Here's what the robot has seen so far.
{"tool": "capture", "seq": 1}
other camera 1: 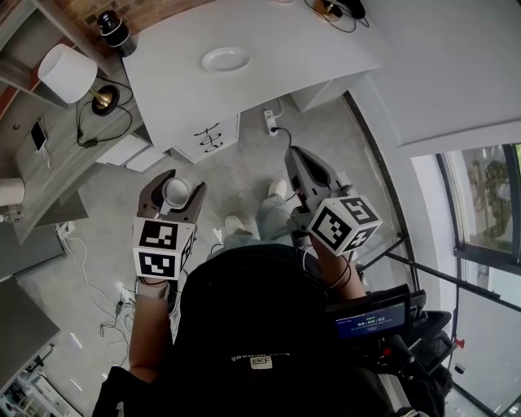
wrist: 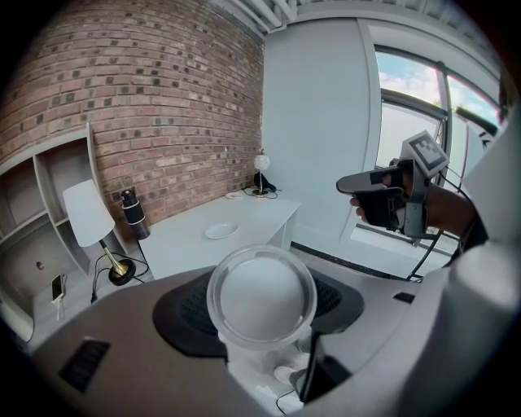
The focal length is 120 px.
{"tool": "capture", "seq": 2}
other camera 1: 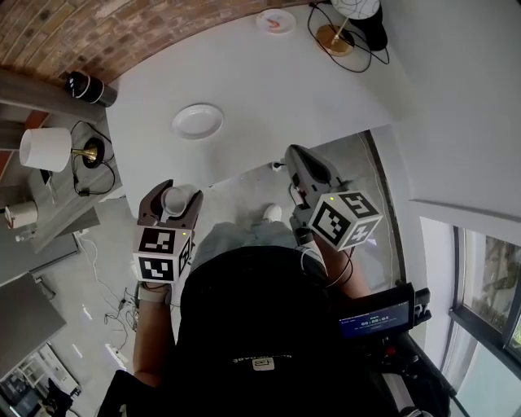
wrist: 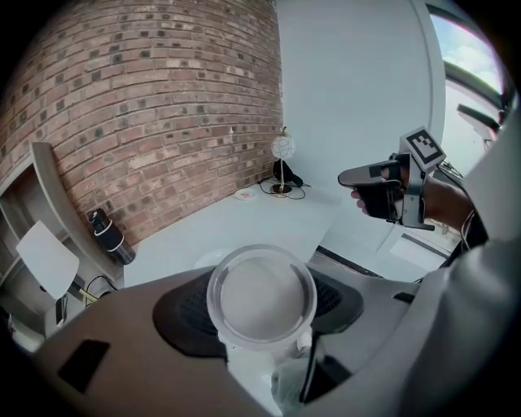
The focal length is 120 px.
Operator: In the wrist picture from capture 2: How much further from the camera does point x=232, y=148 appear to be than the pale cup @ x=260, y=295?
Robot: 597 millimeters
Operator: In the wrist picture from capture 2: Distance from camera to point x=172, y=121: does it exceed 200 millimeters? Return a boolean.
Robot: true
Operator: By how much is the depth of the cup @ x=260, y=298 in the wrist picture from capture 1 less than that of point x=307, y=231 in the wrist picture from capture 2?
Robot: 434 millimeters
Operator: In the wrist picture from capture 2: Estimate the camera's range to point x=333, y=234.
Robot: 1028 millimeters
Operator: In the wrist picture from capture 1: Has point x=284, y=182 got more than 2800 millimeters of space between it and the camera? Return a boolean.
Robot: false
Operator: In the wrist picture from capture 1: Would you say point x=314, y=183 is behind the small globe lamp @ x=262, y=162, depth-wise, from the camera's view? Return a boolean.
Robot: true
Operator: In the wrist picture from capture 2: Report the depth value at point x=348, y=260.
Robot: 1010 millimeters
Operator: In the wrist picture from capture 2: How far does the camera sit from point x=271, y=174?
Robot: 1059 millimeters
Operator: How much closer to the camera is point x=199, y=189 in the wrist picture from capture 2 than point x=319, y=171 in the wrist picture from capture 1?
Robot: 459 millimeters
